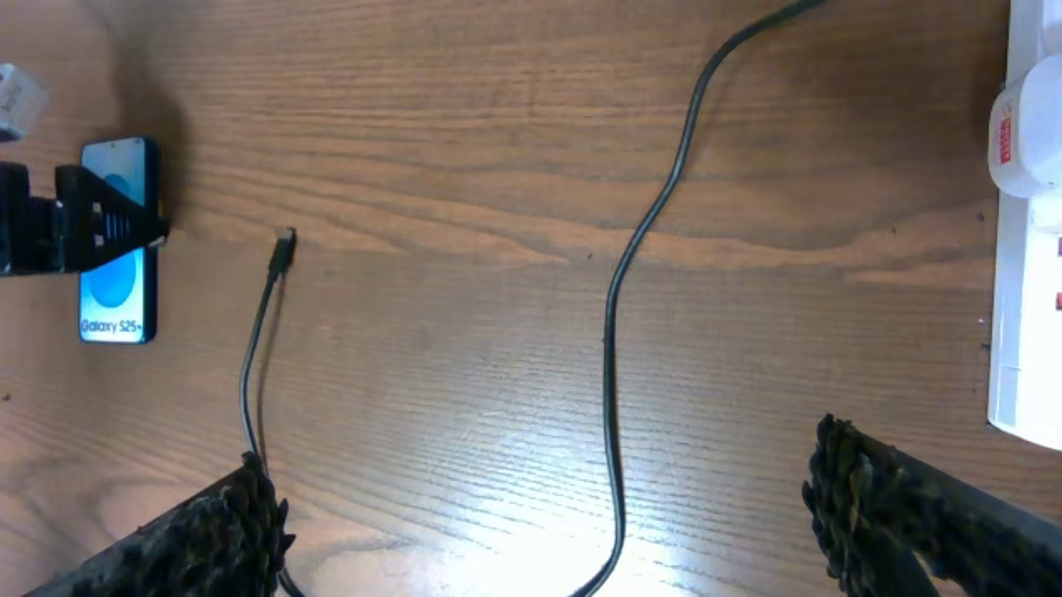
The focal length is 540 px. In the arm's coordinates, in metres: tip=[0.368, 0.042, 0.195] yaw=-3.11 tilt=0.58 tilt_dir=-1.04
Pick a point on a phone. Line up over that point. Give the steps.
Phone: pixel (120, 284)
Going straight down, the gripper lands at: (641, 388)
Error right in the picture ≈ -0.382 m
Error up in the picture ≈ 0.065 m
Picture right, in the arm's axes = (cos(yaw), sin(yaw)) = (cos(-3.11), sin(-3.11)) = (-1.000, -0.032)
Picture up, in the arm's axes = (-sin(yaw), cos(yaw)) = (0.032, -1.000)
Move = error right × picture right + error up × picture up = -0.382 × (-1.000, -0.032) + 0.065 × (0.032, -1.000) = (0.384, -0.053) m
Goal = tip + move = (0.368, 0.042) + (0.384, -0.053) = (0.752, -0.011) m
Distance to move = √(0.384² + (-0.053)²) = 0.388 m
Lined up before moving (within 0.02 m)? 0.388 ≥ 0.02, so no
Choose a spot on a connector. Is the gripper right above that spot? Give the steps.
Connector: pixel (282, 259)
Going straight down, the gripper lands at: (641, 388)
Error right in the picture ≈ -0.234 m
Error up in the picture ≈ 0.078 m
Picture right, in the arm's axes = (cos(yaw), sin(yaw)) = (cos(-3.11), sin(-3.11)) = (-1.000, -0.032)
Picture up, in the arm's axes = (-sin(yaw), cos(yaw)) = (0.032, -1.000)
Move = error right × picture right + error up × picture up = -0.234 × (-1.000, -0.032) + 0.078 × (0.032, -1.000) = (0.236, -0.071) m
Goal = tip + move = (0.368, 0.042) + (0.236, -0.071) = (0.604, -0.029) m
Distance to move = √(0.236² + (-0.071)²) = 0.246 m
Lined up (within 0.02 m)? 0.246 ≥ 0.02, so no
